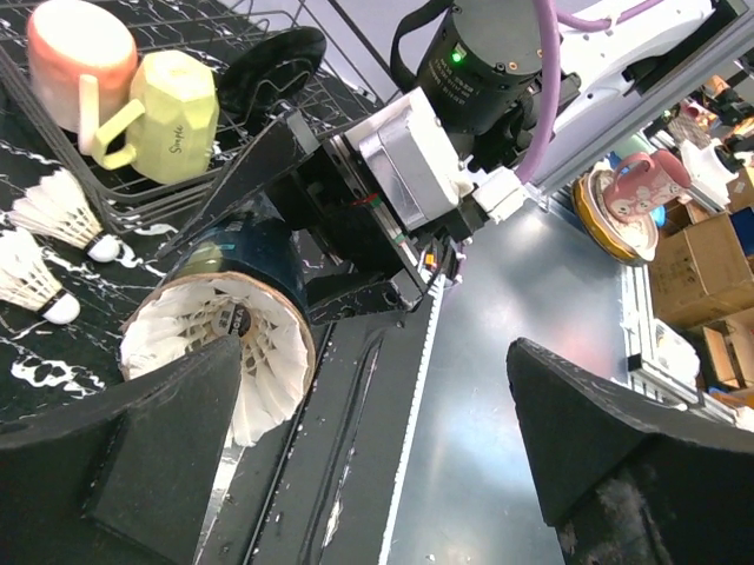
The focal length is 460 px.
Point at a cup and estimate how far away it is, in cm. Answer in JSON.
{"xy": [169, 120], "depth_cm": 41.3}
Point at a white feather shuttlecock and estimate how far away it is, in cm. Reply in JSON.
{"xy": [192, 312], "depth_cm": 16.3}
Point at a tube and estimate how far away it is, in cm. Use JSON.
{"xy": [569, 20], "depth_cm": 31.7}
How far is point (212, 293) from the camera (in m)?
0.16
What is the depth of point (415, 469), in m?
0.51
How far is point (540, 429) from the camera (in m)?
0.12
